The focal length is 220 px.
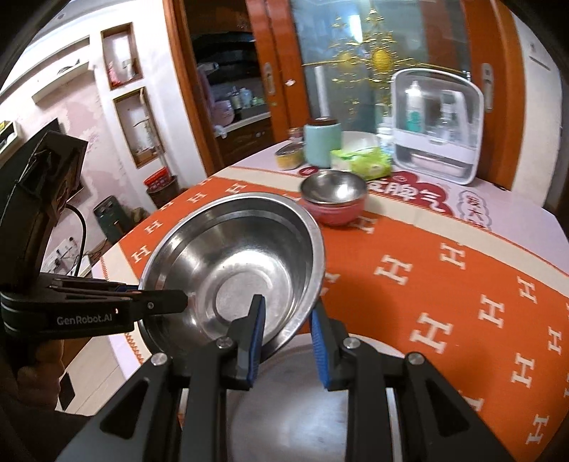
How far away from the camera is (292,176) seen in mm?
562

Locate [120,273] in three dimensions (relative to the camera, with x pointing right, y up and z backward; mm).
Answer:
(-363, -65, -374)

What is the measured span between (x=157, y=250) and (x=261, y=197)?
10.7cm

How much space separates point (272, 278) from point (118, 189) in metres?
1.770

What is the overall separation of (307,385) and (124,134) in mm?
1838

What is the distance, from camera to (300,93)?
2.297 feet

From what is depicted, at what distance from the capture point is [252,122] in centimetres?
155.6

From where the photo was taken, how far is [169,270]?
0.583ft

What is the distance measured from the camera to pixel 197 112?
3.637 feet

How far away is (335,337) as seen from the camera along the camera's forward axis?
8.4cm

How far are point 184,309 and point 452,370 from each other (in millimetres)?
284

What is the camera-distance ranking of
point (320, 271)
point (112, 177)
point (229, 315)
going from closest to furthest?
point (320, 271) → point (229, 315) → point (112, 177)

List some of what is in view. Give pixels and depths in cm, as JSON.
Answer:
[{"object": "steel plate", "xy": [306, 398], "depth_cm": 17.6}]

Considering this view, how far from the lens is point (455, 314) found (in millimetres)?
208

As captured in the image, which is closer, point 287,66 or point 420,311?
point 420,311

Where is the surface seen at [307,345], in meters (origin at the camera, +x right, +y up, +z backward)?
(0.022, -0.103, -0.203)

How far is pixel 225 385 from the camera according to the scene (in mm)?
67

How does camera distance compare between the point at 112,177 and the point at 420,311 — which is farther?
the point at 112,177
